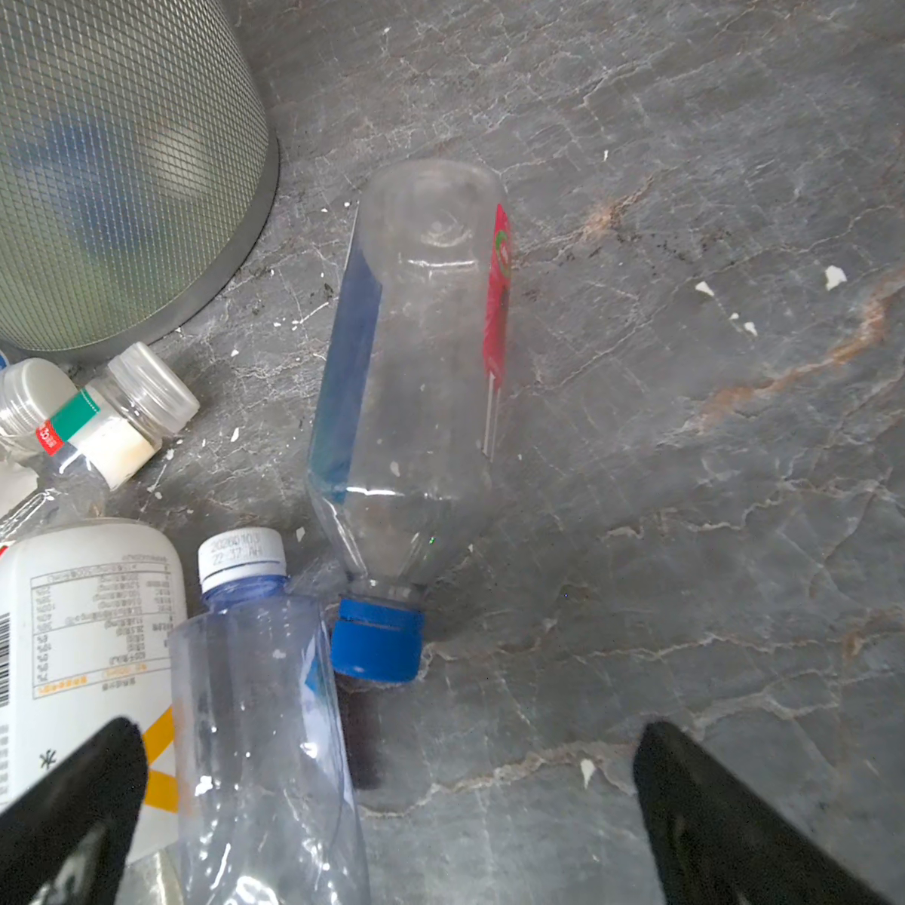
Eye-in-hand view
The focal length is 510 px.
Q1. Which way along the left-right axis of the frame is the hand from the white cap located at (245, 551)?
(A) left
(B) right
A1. (B) right

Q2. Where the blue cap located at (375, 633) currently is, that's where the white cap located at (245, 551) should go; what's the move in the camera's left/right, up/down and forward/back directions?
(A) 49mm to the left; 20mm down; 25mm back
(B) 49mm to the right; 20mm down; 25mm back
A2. (B) 49mm to the right; 20mm down; 25mm back

